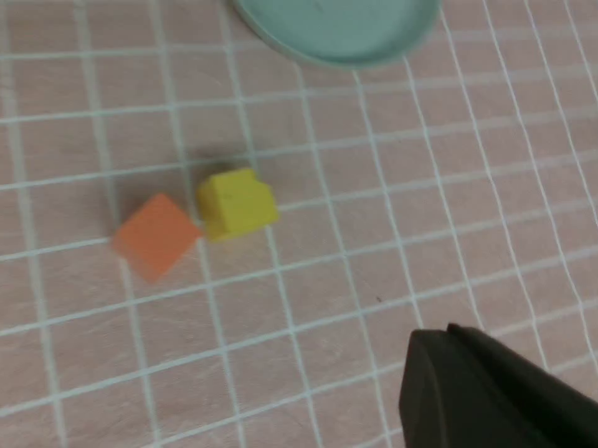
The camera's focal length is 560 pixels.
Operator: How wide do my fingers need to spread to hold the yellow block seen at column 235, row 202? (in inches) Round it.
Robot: 2 inches
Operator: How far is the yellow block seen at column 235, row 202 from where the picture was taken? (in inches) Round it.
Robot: 13 inches
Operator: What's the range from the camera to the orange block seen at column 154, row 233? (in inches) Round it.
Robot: 12 inches
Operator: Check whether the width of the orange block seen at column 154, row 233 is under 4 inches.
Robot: yes
